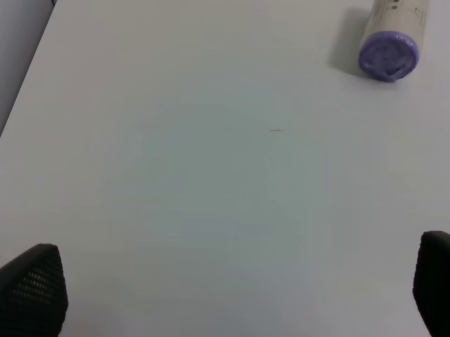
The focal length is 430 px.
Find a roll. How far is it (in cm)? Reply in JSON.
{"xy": [388, 42], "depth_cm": 43.8}
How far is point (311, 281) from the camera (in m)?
0.358
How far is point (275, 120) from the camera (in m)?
0.451
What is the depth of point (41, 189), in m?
0.413
